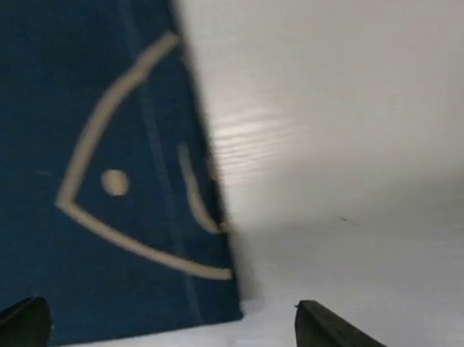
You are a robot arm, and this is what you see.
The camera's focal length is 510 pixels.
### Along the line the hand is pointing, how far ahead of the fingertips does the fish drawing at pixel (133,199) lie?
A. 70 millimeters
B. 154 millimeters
A

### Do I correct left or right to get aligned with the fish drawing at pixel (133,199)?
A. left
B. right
A

